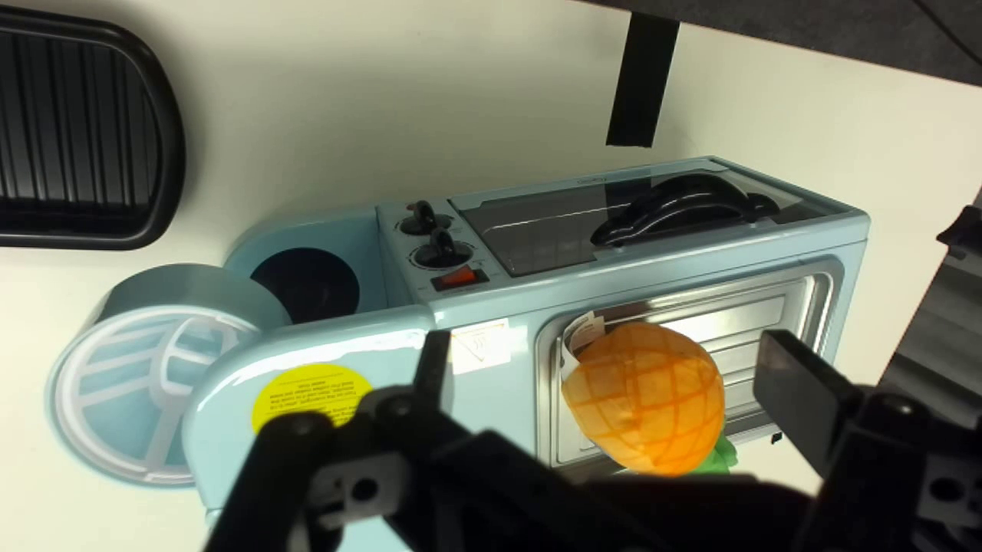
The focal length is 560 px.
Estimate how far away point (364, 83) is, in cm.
44.0
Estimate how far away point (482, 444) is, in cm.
9.6
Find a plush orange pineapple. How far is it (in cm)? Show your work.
Pixel: (644, 399)
Edges: (560, 384), (725, 409)
Span in pixels = sqrt((725 - 560)^2 + (409 - 384)^2) = 167 px
Physical span ≈ 9.4 cm
Depth = focal length * physical span / span in pixels = 560 * 9.4 / 167 = 31.5 cm
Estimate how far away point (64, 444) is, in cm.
29.4
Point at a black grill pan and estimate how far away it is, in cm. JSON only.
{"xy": [77, 138], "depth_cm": 39.7}
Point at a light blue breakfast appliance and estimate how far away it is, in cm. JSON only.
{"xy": [491, 418], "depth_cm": 34.2}
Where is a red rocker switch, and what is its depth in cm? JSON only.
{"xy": [459, 277], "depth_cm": 32.9}
